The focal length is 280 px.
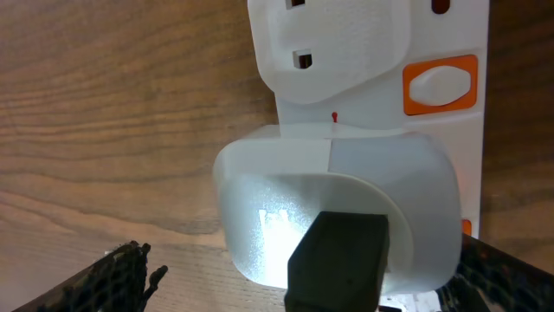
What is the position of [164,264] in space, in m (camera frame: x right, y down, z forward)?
(-0.078, 0.077, 0.197)

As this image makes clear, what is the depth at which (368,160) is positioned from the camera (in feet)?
0.220

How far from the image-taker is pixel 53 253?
25.0 cm

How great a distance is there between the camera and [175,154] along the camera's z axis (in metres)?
0.161

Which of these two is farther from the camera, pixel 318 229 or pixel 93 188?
pixel 93 188

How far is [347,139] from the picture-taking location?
73 millimetres

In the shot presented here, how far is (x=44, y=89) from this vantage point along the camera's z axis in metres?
0.185

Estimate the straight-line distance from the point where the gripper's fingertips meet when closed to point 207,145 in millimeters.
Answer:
78

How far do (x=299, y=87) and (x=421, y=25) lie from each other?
0.128 feet

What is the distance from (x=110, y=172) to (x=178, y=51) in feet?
0.329

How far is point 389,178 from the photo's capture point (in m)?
0.065

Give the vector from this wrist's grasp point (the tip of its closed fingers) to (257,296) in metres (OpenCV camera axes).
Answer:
(-0.010, 0.053, 0.078)

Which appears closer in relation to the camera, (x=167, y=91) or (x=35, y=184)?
(x=167, y=91)

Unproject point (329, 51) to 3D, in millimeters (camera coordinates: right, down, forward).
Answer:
(17, -32, 86)

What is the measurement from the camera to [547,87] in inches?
3.65

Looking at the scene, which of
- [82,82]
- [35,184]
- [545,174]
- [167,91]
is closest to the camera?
[545,174]

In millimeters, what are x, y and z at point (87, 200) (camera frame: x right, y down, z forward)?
(-138, 34, 206)

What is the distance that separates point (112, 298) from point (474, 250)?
3.96 inches

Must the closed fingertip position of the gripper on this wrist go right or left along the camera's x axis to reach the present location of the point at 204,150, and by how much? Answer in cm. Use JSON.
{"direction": "left", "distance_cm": 3.8}

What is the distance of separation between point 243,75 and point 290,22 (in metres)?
0.048

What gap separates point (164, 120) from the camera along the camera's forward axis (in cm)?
15.7

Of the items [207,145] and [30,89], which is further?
[30,89]

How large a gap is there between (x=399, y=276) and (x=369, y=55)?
6.1 centimetres

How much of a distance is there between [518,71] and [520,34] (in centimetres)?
1.2

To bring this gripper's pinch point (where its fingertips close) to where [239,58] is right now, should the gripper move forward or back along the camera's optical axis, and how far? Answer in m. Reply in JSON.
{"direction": "forward", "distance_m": 0.035}

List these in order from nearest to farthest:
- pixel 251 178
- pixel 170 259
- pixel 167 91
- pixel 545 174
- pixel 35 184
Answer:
pixel 251 178 < pixel 545 174 < pixel 167 91 < pixel 170 259 < pixel 35 184

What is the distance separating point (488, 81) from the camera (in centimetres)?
9.8
